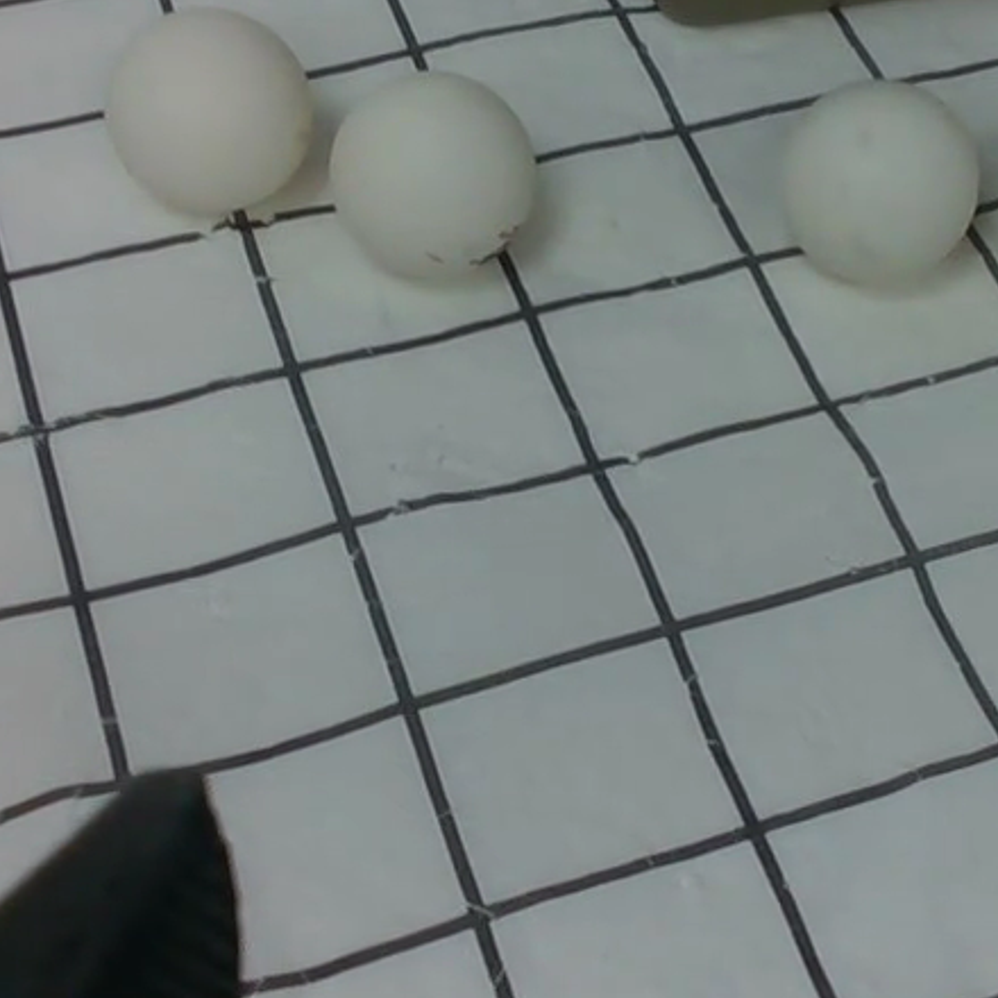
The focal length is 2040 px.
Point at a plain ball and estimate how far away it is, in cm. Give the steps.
Location: (207, 112)
Edges: (136, 38), (282, 184)
Size in pixels = sqrt((282 - 136)^2 + (184 - 38)^2) = 206 px
Actual size: about 4.0 cm
Depth = focal length * actual size / size in pixels = 2040 * 4.0 / 206 = 39.6 cm
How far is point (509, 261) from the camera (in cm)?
42.0
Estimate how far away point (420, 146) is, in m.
0.394
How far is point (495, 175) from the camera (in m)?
0.397
